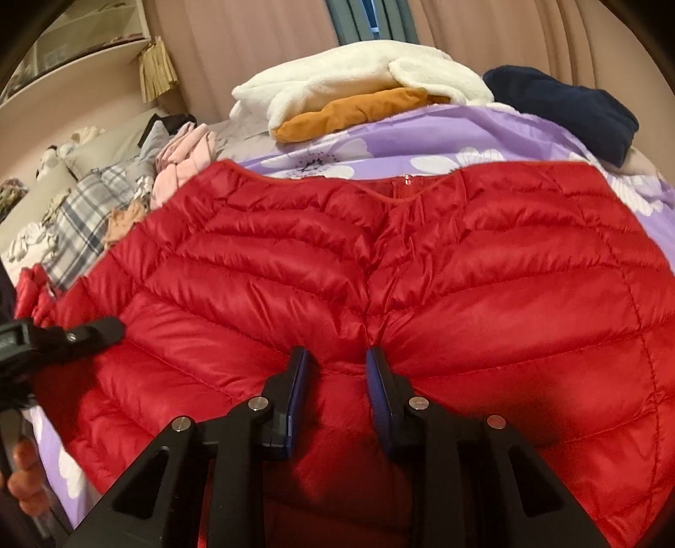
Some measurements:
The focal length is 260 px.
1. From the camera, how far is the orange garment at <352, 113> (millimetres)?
Close to 389 millimetres.
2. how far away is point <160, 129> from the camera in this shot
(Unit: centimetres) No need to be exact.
It's roughly 52 centimetres from the lens.
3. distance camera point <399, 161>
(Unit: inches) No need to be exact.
That's 15 inches.
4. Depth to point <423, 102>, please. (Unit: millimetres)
346 millimetres or so.
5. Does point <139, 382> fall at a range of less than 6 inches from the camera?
Yep.
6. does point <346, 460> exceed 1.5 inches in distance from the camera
Yep.
